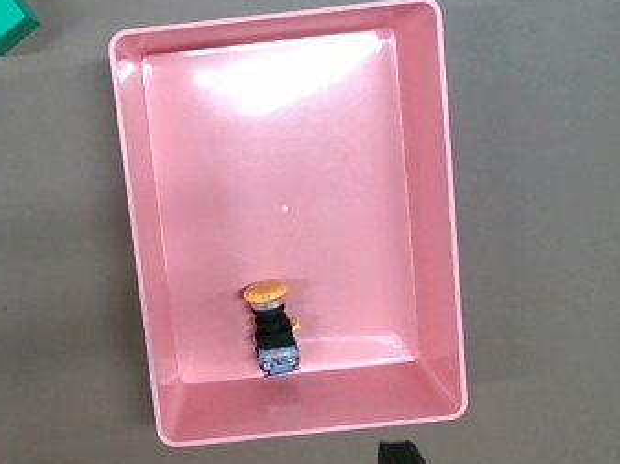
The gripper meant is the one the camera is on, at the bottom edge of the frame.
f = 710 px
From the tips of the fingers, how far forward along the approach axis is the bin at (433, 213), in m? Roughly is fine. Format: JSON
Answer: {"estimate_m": 0.40}
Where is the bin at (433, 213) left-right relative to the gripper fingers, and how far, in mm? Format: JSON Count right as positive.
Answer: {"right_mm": 188}
